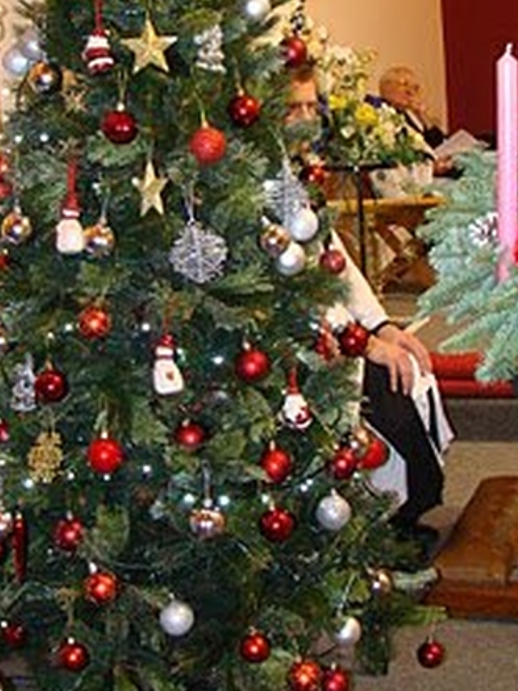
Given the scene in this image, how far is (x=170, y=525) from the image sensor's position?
2.52 metres

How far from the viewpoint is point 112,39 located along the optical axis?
7.90 ft

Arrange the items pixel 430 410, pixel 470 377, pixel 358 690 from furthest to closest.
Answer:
pixel 470 377 > pixel 430 410 > pixel 358 690

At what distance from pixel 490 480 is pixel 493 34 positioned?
27.0ft

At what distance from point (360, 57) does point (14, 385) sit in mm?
4273

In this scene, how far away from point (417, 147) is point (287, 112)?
3463 mm

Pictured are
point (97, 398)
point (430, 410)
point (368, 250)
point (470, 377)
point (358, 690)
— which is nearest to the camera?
point (97, 398)

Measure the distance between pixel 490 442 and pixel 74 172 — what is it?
3024mm

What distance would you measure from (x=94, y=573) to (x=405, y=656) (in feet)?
3.06

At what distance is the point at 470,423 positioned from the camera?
5.18 meters

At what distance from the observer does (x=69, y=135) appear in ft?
8.04

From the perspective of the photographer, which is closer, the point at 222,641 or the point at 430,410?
the point at 222,641

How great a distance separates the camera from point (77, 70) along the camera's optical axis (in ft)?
8.03

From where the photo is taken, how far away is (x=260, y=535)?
249 cm

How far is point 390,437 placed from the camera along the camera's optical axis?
11.7 ft

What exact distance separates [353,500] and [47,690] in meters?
0.65

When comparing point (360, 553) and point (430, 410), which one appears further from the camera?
point (430, 410)

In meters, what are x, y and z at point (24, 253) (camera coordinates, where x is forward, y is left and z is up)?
(2.51, 0.41, 0.16)

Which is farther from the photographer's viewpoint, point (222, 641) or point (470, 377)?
point (470, 377)

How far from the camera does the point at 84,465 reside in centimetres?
248

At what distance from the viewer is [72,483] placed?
2.49 meters

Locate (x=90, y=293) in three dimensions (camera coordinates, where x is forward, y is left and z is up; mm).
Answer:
(2403, 280, 86)

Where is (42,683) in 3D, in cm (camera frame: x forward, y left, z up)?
(253, 37, -58)
